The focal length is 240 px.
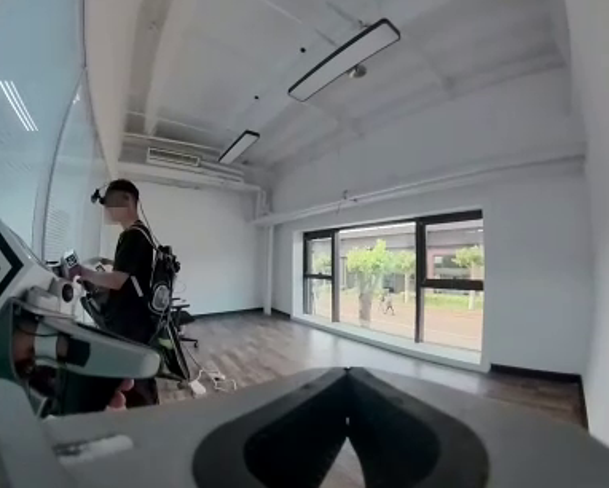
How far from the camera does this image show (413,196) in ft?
8.994

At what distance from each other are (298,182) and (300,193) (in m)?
0.233

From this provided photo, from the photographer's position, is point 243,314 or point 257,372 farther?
point 243,314

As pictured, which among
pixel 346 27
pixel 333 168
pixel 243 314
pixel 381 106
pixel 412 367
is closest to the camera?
pixel 346 27

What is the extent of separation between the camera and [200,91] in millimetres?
2739

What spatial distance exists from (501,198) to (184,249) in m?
4.631

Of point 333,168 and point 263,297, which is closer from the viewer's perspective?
point 333,168

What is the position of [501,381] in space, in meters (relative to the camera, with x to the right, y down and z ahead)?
(1.770, 1.310, 1.572)

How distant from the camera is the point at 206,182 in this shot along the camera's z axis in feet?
13.410

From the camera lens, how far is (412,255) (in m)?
2.874

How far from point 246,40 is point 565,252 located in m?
3.569

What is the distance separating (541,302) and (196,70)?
4.289 meters

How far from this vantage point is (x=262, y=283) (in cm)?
497.2

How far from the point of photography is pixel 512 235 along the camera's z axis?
5.704 ft

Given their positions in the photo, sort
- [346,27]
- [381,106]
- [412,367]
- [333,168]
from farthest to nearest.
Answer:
[333,168] > [381,106] > [412,367] > [346,27]

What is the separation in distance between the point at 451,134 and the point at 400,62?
37.94 inches

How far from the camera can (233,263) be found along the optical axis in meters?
4.621

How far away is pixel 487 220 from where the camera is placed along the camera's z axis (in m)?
1.967

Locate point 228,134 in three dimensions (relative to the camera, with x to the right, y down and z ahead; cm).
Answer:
(-126.2, -175.0, 372.3)

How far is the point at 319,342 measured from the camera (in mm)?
3230

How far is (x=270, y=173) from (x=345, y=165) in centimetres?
199.1

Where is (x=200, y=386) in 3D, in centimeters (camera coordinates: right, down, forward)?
(-95.8, 123.8, 191.6)
